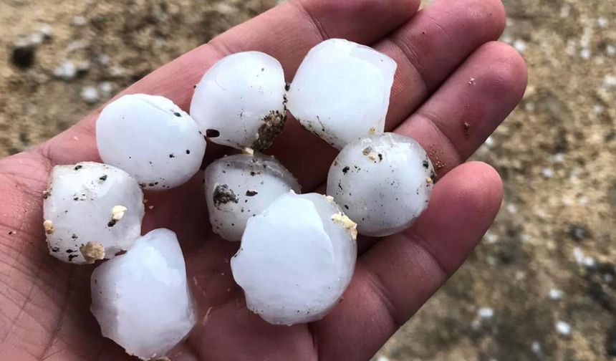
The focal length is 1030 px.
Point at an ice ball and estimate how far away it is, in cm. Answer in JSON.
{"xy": [296, 258], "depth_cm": 21.7}
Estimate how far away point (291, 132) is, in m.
0.245
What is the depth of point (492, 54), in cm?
24.9
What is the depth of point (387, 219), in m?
0.224
